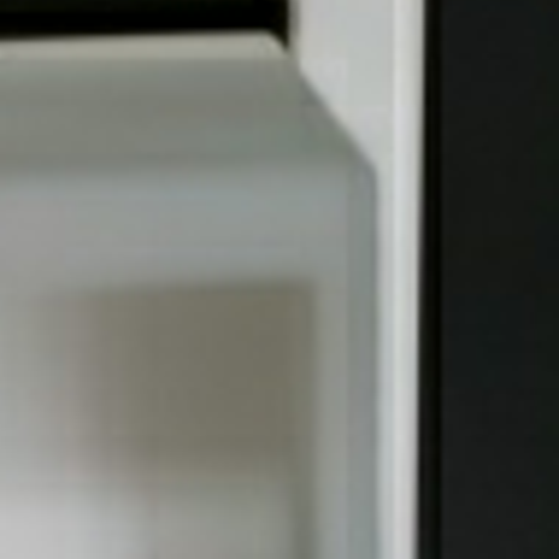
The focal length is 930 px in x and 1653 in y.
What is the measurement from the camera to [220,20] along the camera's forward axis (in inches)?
5.89

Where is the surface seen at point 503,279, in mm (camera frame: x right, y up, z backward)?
(44, 0, -184)

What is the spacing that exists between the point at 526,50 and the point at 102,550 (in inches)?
3.81

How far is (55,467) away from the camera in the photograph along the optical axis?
0.14 m

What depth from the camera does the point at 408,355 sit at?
0.14 meters

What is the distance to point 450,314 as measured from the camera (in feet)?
0.60

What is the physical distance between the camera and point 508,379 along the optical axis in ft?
0.61

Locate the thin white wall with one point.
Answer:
[350, 426]

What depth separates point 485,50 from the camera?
179 mm

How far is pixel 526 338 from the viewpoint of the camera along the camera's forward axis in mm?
186

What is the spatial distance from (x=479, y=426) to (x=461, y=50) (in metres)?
0.04

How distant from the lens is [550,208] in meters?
0.18

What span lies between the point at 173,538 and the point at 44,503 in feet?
0.06

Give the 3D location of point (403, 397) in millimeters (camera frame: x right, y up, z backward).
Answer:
(19, -10, -141)
